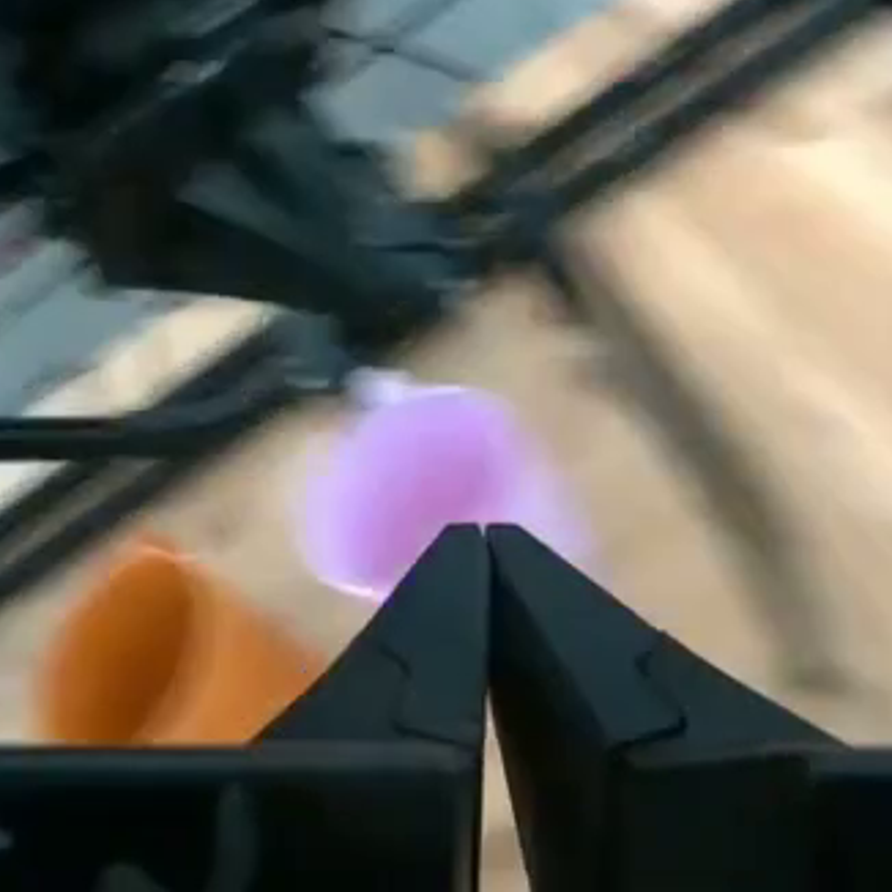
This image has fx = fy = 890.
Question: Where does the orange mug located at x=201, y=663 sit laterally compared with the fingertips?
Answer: 8.4 centimeters left

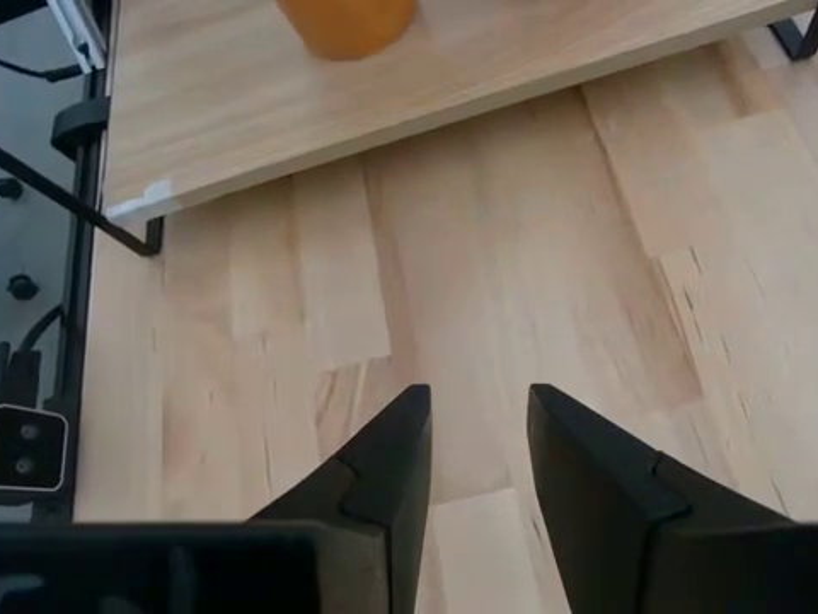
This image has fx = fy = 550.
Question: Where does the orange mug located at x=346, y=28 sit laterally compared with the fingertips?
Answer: 5.8 centimeters left

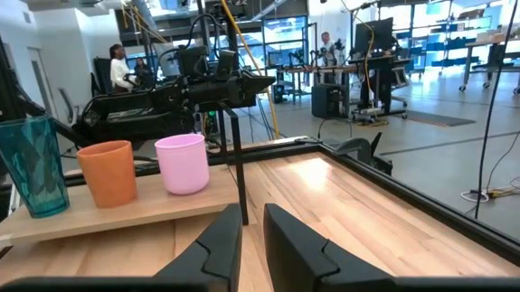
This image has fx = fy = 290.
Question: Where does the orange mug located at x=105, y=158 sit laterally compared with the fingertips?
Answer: 20.3 centimeters left

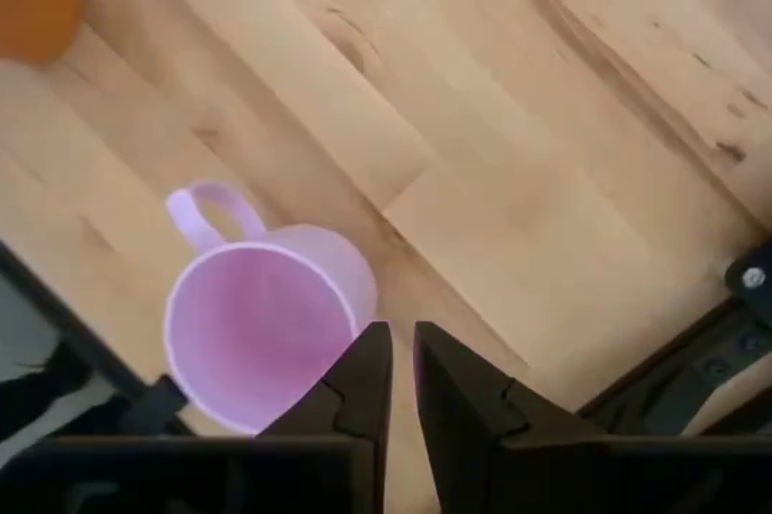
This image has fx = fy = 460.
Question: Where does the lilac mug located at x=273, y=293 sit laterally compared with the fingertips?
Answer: 6.4 centimeters left

